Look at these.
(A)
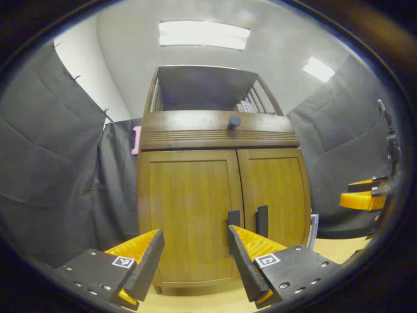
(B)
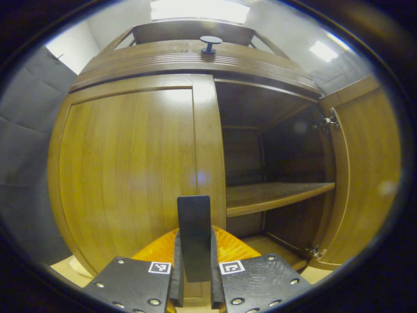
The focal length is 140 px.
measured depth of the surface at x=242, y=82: 8.4 inches
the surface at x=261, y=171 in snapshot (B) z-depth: 20.8 inches
